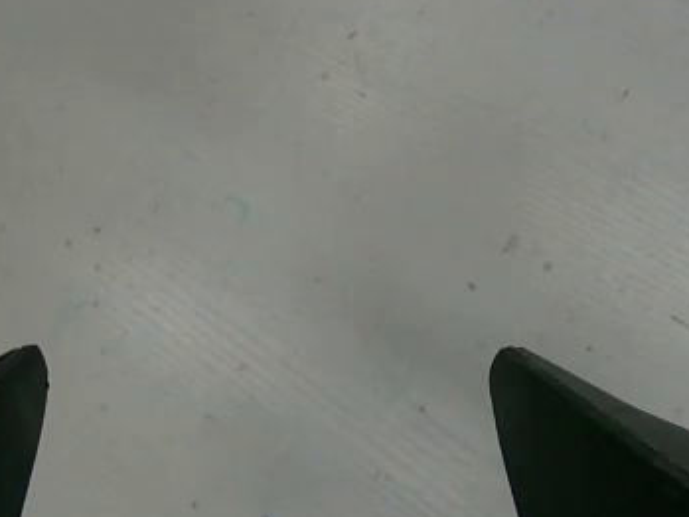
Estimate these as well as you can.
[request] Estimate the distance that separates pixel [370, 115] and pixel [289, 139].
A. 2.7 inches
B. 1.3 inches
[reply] B.
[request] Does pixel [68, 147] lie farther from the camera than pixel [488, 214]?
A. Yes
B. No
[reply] A.
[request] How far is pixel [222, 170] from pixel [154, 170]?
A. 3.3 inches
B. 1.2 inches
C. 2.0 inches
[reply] B.
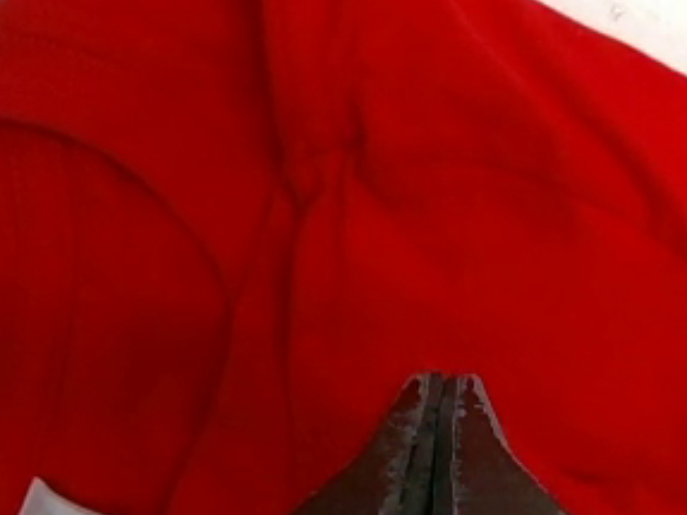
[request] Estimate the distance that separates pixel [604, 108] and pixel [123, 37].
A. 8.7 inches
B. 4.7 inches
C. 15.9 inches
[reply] B.
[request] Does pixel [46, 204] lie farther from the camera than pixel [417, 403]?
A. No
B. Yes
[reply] B.
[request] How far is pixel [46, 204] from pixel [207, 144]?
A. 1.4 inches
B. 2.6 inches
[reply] A.
